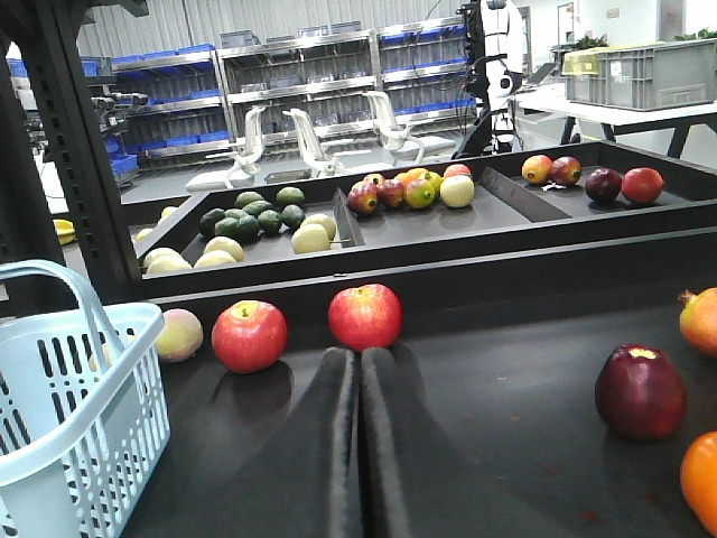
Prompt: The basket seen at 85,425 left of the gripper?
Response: yes

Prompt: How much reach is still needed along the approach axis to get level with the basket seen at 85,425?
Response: roughly 23.5 cm

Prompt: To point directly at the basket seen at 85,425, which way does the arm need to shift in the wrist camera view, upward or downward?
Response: down

